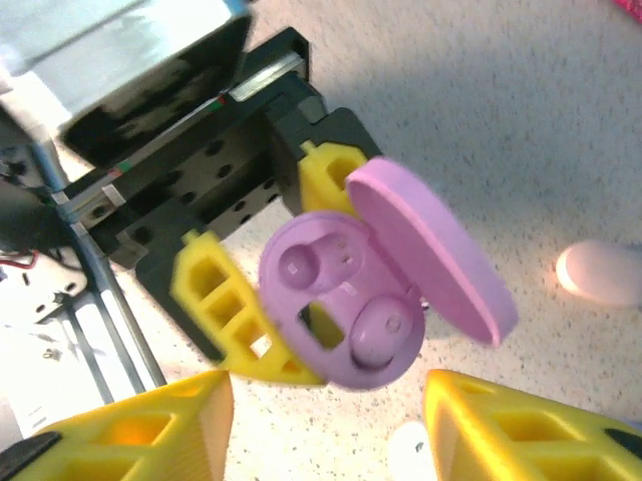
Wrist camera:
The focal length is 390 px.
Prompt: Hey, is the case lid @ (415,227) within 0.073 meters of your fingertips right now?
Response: yep

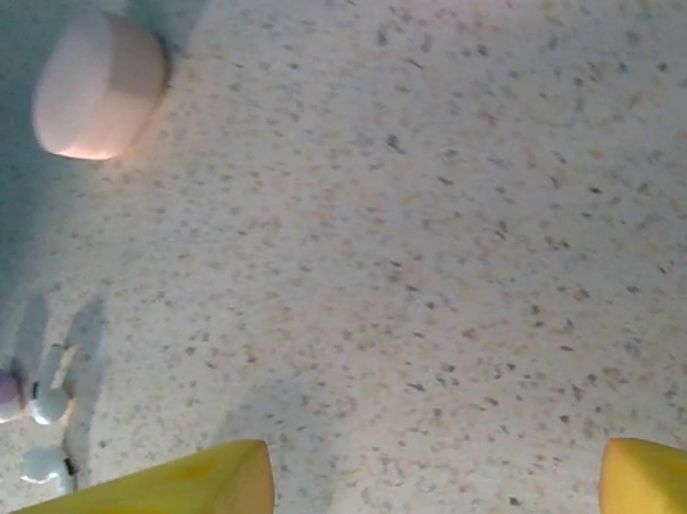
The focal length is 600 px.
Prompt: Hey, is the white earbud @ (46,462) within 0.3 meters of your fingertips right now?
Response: yep

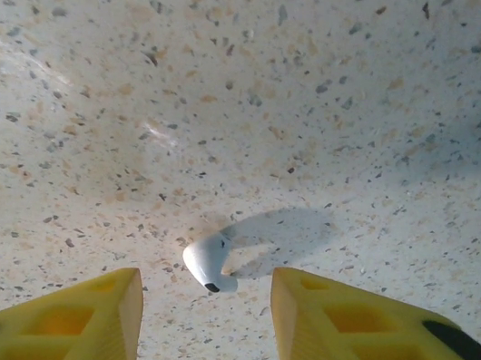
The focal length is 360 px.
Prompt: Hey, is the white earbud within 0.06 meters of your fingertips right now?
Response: yep

